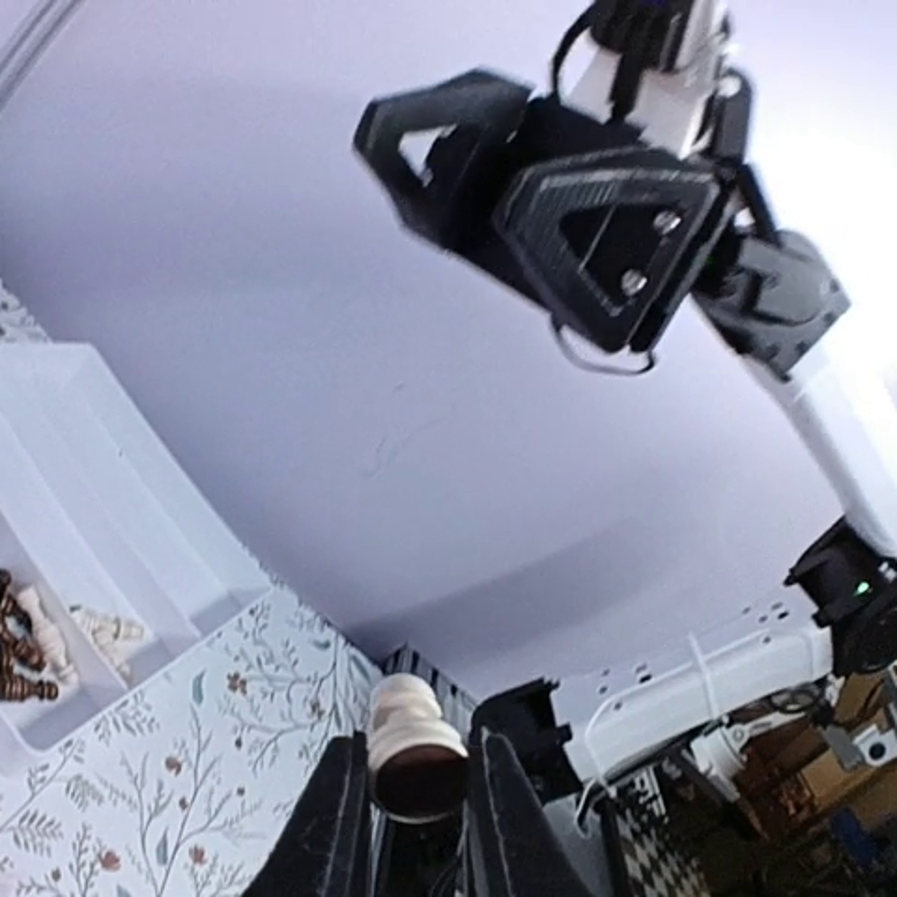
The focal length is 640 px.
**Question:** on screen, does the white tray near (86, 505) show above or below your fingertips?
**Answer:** Above.

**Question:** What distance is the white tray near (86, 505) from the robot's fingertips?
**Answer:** 0.396 metres.

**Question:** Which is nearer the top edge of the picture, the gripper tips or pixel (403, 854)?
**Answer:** The gripper tips.

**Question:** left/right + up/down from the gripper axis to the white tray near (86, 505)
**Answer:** 0.236 metres to the left and 0.133 metres down.

